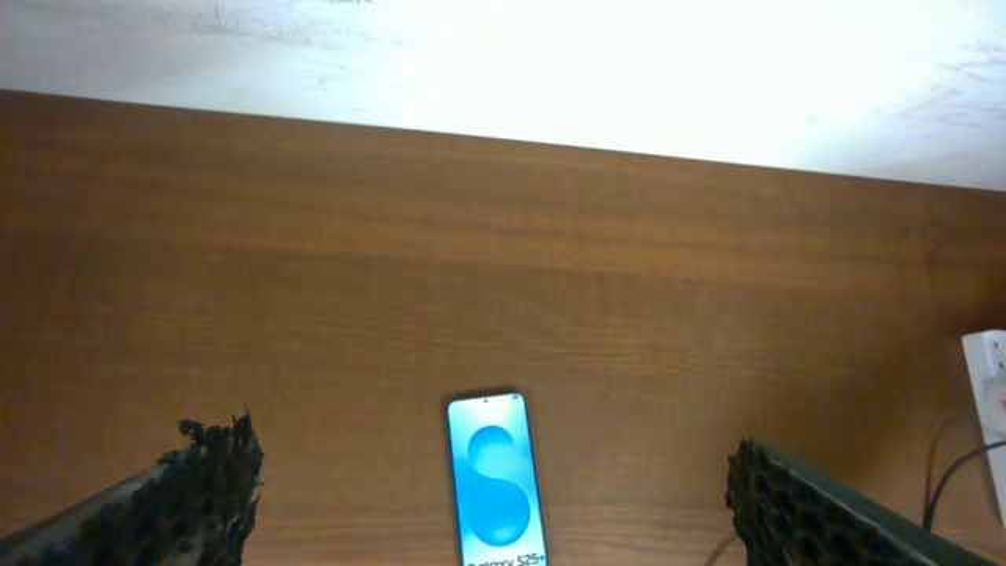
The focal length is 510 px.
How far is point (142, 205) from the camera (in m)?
0.494
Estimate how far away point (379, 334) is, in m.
0.489
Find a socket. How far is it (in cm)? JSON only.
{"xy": [983, 343], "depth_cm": 55.2}
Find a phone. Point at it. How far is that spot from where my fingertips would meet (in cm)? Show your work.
Where the fingertips would meet: at (498, 464), depth ~ 9.5 cm
Phone: at (500, 525), depth ~ 44.8 cm
Ahead = object depth - fingertip depth = 44.8 - 9.5 = 35.3 cm
Right of the fingertips ~ -0.2 cm
Down from the fingertips ~ 17.9 cm
Total distance = sqrt(ahead**2 + right**2 + down**2) = sqrt(35.3**2 + (-0.2)**2 + 17.9**2) = 39.6 cm
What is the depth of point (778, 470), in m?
0.083
